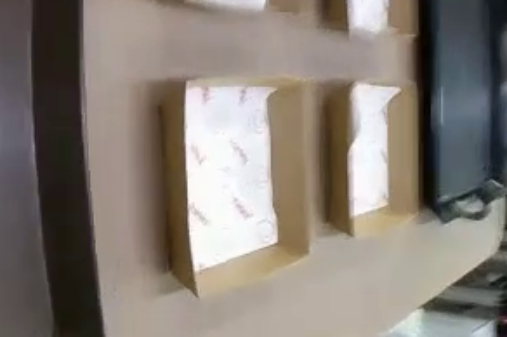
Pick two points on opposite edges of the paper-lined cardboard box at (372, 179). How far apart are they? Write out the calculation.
Physical size ≈ 15.2 cm
Edges: (371, 83), (374, 233)
Size in the image = √((374 − 371)² + (233 − 83)²) = 150 px
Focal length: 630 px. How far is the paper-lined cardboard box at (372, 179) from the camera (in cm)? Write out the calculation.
Depth = focal length × physical size ÷ size in the image = 630 × 15.2 ÷ 150 = 63.8 cm
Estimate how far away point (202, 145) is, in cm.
43.8
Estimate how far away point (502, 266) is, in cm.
250.4
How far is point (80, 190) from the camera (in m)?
0.325
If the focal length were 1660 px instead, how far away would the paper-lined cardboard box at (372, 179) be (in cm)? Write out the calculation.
Depth = focal length × physical size ÷ size in the image = 1660 × 15.2 ÷ 150 = 168.2 cm
